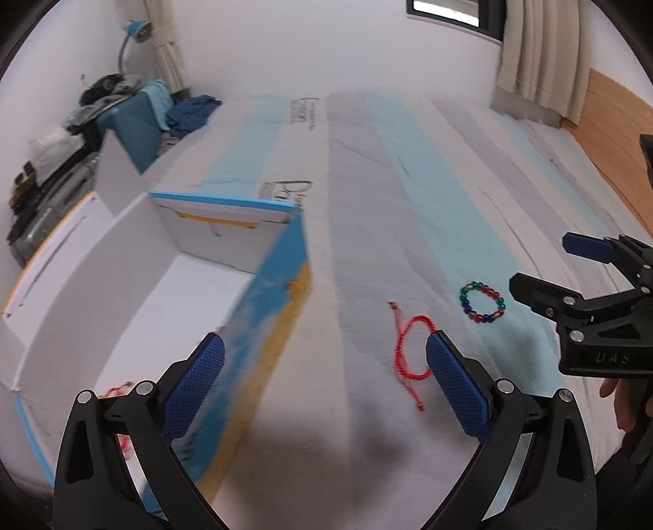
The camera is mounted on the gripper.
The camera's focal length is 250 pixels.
Query: depth from camera for the spot at (332, 386)
Result: It's roughly 22 centimeters from the lens.
Query: Can you tell how far the spot at (486, 230) is from the camera?
Result: The camera is 37 centimeters from the spot at (486, 230).
Query: Let me check the distance from the spot at (411, 80) to the spot at (332, 227).
Result: Best guess: 95 centimeters.
Query: What's the distance from my viewpoint to the spot at (330, 471)?
Result: It's roughly 17 centimeters from the lens.
Query: Now determine: the spot at (411, 80) or the spot at (332, 227), which is farther from the camera?
Result: The spot at (411, 80) is the more distant one.
Query: Which is at a greater distance from the camera, the spot at (172, 235) or the spot at (248, 327)?
Result: Probably the spot at (172, 235).
Query: How far apart, point to point, are the spot at (248, 327) and the spot at (330, 471)?
Result: Around 15 centimeters.
